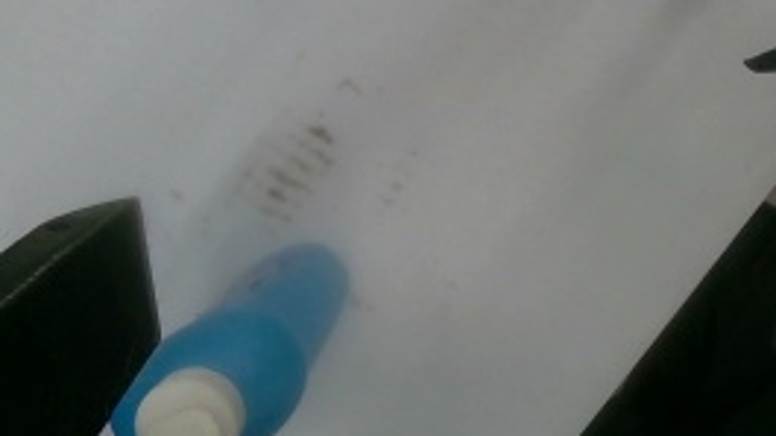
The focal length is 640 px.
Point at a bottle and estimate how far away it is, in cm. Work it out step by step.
Location: (253, 355)
Endpoints: (201, 317), (286, 422)
Apparent size = √((286 − 201)² + (422 − 317)²) = 135 px
Actual size ≈ 4.8 cm
Depth = focal length × actual size / apparent size = 640 × 4.8 / 135 = 22.8 cm
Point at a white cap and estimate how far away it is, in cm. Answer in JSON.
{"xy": [188, 422], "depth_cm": 19.2}
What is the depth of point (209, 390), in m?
0.201
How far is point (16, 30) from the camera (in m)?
0.375
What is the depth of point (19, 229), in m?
0.384
